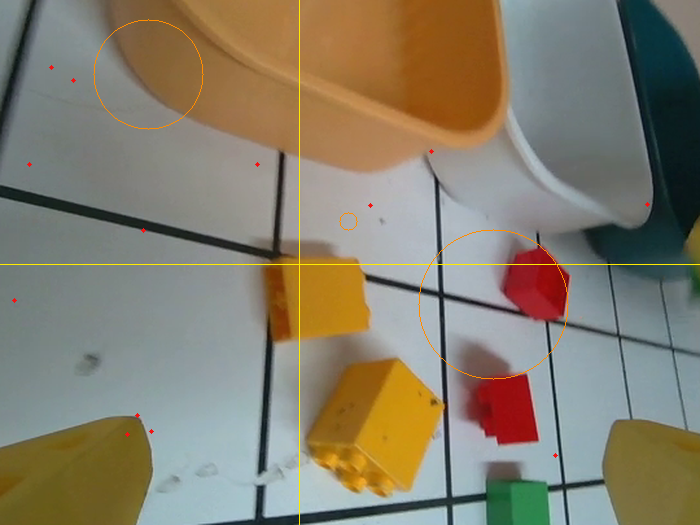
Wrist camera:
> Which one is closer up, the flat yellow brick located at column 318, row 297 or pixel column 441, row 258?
The flat yellow brick located at column 318, row 297
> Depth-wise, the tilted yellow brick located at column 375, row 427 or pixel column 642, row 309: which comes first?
The tilted yellow brick located at column 375, row 427
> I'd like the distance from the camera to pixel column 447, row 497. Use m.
0.239 m
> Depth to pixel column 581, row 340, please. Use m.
0.348 m
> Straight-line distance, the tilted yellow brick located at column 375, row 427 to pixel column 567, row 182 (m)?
0.265 m
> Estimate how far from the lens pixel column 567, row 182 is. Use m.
0.368 m
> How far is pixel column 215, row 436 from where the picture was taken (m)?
0.181 m
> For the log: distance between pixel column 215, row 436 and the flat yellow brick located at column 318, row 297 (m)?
0.062 m
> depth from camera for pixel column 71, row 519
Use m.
0.074 m
